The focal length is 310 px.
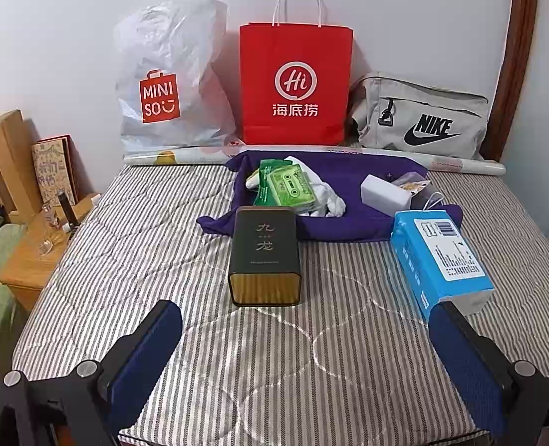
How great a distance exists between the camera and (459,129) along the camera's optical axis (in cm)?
58.9

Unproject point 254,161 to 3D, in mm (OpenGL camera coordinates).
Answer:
(-39, 117, -580)

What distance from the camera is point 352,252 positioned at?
433 millimetres

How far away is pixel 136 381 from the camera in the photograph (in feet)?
0.25

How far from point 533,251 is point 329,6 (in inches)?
26.68

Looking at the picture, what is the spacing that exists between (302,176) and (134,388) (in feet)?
1.36

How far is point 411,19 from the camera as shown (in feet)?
1.88

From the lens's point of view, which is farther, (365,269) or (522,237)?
(522,237)

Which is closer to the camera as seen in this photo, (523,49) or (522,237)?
(522,237)

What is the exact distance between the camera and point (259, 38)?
525 millimetres

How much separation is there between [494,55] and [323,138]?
0.58 m

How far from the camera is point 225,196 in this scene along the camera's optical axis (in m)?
0.54

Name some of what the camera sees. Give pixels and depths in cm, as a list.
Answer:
- white charger block [383, 193]: 45.9 cm
- white crumpled cloth [326, 200]: 47.0 cm

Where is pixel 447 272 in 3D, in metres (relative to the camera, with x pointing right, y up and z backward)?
(0.203, -0.060, -0.319)

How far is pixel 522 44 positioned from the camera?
520 mm

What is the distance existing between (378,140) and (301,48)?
0.853ft

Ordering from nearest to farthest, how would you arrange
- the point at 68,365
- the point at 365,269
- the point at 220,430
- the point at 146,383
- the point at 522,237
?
the point at 146,383
the point at 220,430
the point at 68,365
the point at 365,269
the point at 522,237

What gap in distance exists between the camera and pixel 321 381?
0.946 ft
